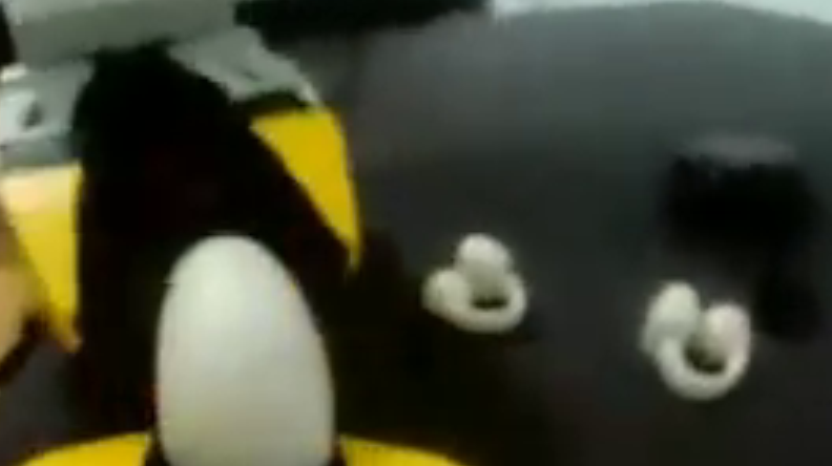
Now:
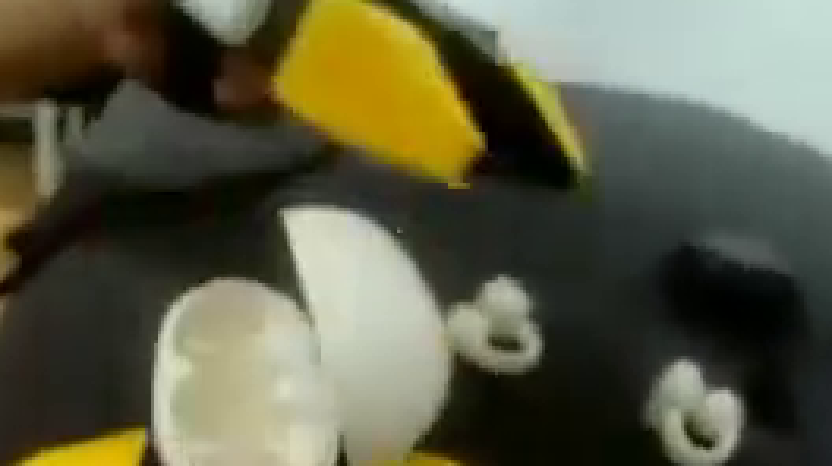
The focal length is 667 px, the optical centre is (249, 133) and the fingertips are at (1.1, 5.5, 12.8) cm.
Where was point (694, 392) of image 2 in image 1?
[692, 317]
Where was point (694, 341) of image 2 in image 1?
[694, 256]
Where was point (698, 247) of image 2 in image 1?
[689, 156]
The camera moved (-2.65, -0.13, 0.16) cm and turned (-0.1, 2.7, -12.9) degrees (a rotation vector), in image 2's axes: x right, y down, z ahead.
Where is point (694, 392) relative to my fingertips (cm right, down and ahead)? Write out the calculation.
In image 1: (692, 317)
Lens distortion: too large to triangulate
Estimated depth: about 12.5 cm
Right of the camera: about 10.7 cm
Down from the camera: about 6.2 cm
Offset = (right, down, depth) - fingertips = (10.7, 6.2, 12.5) - (1.1, 5.5, 12.8) = (9.6, 0.7, -0.3) cm
Would the fingertips close on that exact spot? no
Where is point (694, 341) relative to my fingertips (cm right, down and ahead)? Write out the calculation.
In image 1: (694, 256)
Lens distortion: too large to triangulate
Estimated depth: about 17.1 cm
Right of the camera: about 14.2 cm
Down from the camera: about 6.7 cm
Offset = (right, down, depth) - fingertips = (14.2, 6.7, 17.1) - (1.1, 5.5, 12.8) = (13.1, 1.2, 4.3) cm
Would the fingertips close on that exact spot? no
